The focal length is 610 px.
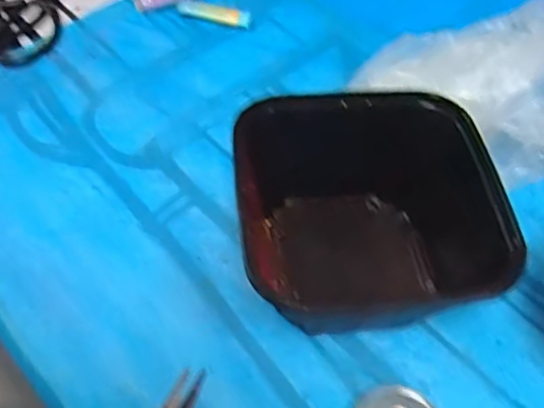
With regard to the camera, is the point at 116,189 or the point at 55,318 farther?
the point at 116,189

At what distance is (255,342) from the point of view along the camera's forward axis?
45.5 centimetres

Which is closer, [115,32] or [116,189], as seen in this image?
[116,189]

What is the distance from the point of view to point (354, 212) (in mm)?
527

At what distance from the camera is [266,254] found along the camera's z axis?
0.51 metres

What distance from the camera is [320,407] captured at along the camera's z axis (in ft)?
1.43

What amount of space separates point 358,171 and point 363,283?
0.09 meters

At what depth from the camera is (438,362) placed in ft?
1.51

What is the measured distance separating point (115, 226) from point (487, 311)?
1.023 feet

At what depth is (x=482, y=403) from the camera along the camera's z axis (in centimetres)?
44.9

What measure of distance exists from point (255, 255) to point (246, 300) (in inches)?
1.60

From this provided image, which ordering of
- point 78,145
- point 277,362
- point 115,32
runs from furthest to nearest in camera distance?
point 115,32
point 78,145
point 277,362

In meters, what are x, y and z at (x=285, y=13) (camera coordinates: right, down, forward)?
(0.015, -0.220, 0.704)

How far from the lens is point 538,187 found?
568 mm

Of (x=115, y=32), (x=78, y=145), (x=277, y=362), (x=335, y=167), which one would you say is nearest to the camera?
(x=277, y=362)

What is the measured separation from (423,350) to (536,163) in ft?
0.69

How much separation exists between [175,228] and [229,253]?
5.4 centimetres

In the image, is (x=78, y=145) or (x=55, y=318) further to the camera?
(x=78, y=145)

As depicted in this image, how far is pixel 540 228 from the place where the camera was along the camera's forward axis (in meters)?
0.55

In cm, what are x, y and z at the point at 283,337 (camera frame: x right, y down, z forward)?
(0.9, 10.0, 46.0)

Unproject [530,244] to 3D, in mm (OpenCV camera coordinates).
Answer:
(220, 34, 533)

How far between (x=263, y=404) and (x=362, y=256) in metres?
0.15

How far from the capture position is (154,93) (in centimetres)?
62.2
